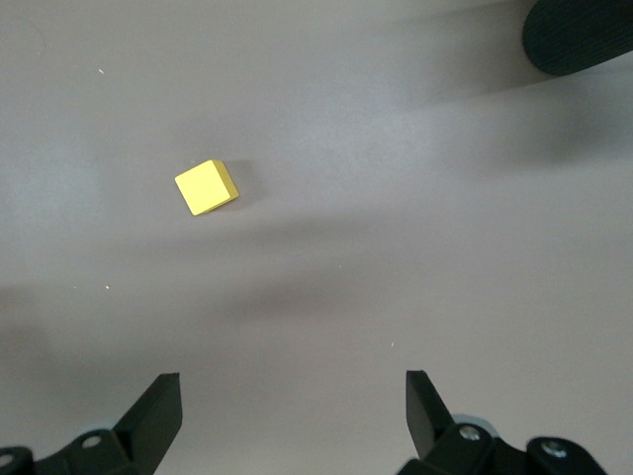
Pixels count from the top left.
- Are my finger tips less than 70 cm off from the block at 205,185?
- yes
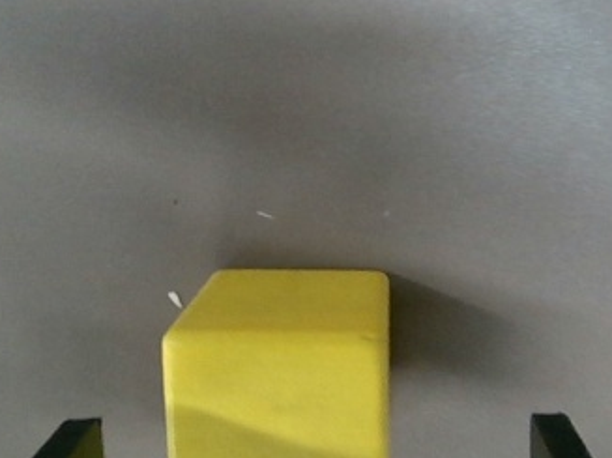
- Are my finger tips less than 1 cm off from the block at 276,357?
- no
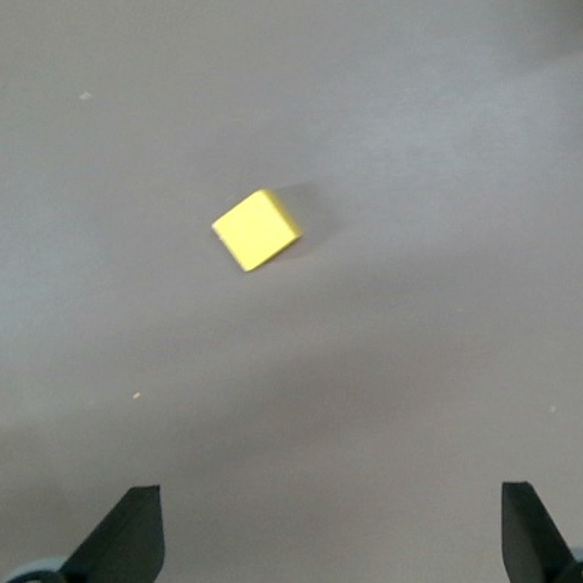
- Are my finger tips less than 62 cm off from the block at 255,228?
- yes
